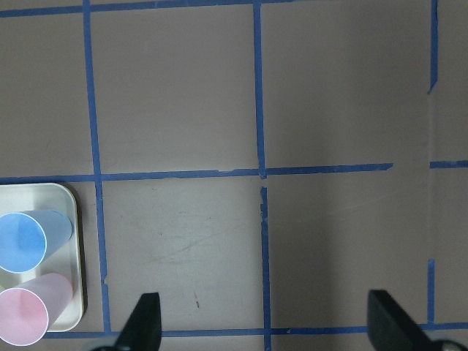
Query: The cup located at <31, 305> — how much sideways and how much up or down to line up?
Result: left by 29.3 cm, then down by 15.1 cm
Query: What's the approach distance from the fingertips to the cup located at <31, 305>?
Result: 28.3 cm
